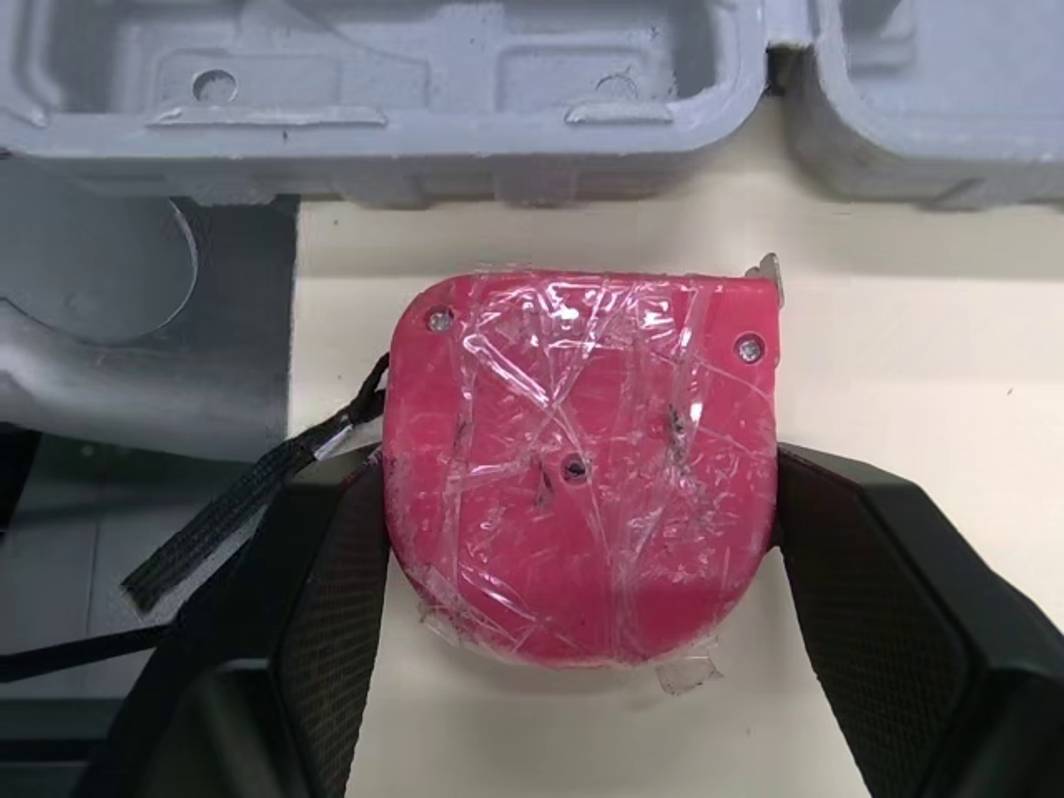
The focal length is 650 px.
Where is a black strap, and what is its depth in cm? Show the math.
Position in the image: (226, 514)
Edge pixels: (130, 598), (378, 387)
Span in the image = sqrt((378 - 130)^2 + (598 - 387)^2) = 326 px
Actual span: about 5.2 cm
Depth = focal length * actual span / span in the image = 650 * 5.2 / 326 = 10.4 cm
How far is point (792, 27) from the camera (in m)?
0.096
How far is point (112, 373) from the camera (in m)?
0.184
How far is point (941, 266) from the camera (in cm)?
11.2
